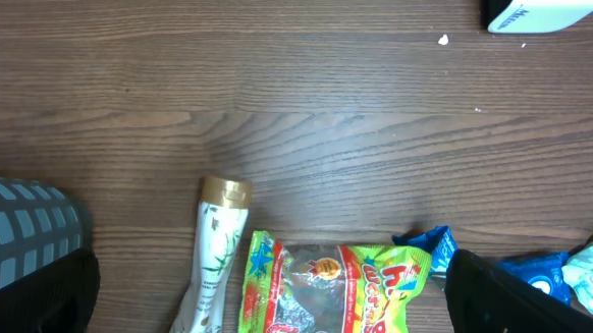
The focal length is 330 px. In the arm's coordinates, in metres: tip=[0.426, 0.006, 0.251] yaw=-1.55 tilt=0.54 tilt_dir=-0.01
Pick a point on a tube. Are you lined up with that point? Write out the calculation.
Tube: pixel (224, 191)
Spot straight below the gripper: (262, 203)
Offset right in the picture ≈ -0.036 m
Offset up in the picture ≈ 0.014 m
Picture right, in the arm's axes = (cos(yaw), sin(yaw)) = (cos(-1.55), sin(-1.55)) = (0.021, -1.000)
Picture up, in the arm's axes = (-sin(yaw), cos(yaw)) = (1.000, 0.021)
Move = offset right × picture right + offset up × picture up = -0.036 × (0.021, -1.000) + 0.014 × (1.000, 0.021) = (0.013, 0.036) m
Goal = tip + move = (0.426, 0.006) + (0.013, 0.036) = (0.439, 0.042) m
Distance to move = √(0.013² + 0.036²) = 0.038 m
Lined up (within 0.02 m)? 0.038 ≥ 0.02, so no
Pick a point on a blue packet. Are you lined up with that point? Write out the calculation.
Blue packet: pixel (537, 270)
Spot straight below the gripper: (262, 203)
Offset right in the picture ≈ 0.269 m
Offset up in the picture ≈ -0.061 m
Picture right, in the arm's axes = (cos(yaw), sin(yaw)) = (cos(-1.55), sin(-1.55)) = (0.021, -1.000)
Picture up, in the arm's axes = (-sin(yaw), cos(yaw)) = (1.000, 0.021)
Move = offset right × picture right + offset up × picture up = 0.269 × (0.021, -1.000) + (-0.061) × (1.000, 0.021) = (-0.055, -0.270) m
Goal = tip + move = (0.426, 0.006) + (-0.055, -0.270) = (0.371, -0.264) m
Distance to move = √((-0.055)² + (-0.270)²) = 0.276 m
Lined up (within 0.02 m)? 0.276 ≥ 0.02, so no
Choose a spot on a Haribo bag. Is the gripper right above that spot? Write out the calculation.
Haribo bag: pixel (329, 288)
Spot straight below the gripper: (262, 203)
Offset right in the picture ≈ 0.062 m
Offset up in the picture ≈ -0.075 m
Picture right, in the arm's axes = (cos(yaw), sin(yaw)) = (cos(-1.55), sin(-1.55)) = (0.021, -1.000)
Picture up, in the arm's axes = (-sin(yaw), cos(yaw)) = (1.000, 0.021)
Move = offset right × picture right + offset up × picture up = 0.062 × (0.021, -1.000) + (-0.075) × (1.000, 0.021) = (-0.074, -0.064) m
Goal = tip + move = (0.426, 0.006) + (-0.074, -0.064) = (0.352, -0.058) m
Distance to move = √((-0.074)² + (-0.064)²) = 0.098 m
Lined up (within 0.02 m)? 0.098 ≥ 0.02, so no
